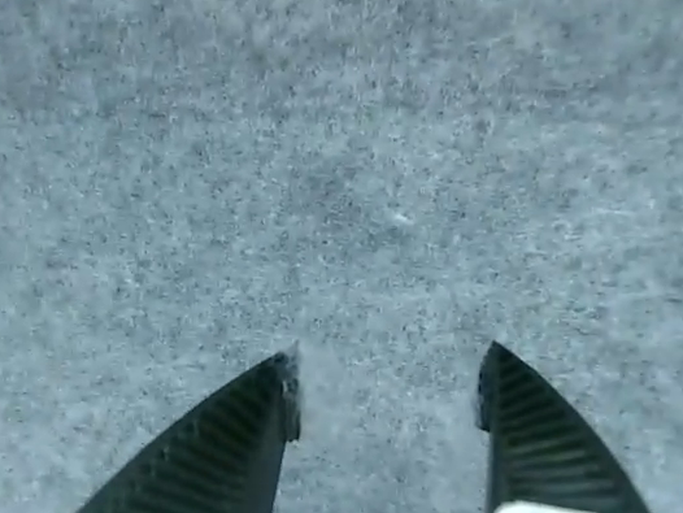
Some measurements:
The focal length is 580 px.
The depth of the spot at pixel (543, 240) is 151 millimetres.
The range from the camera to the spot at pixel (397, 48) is 151 millimetres.
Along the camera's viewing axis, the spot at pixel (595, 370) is 154 millimetres out.
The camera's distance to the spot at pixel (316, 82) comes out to 158 millimetres.
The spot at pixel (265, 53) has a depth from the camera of 160 millimetres.
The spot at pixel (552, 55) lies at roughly 143 millimetres from the camera.
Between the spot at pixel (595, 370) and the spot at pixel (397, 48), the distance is 97 millimetres.
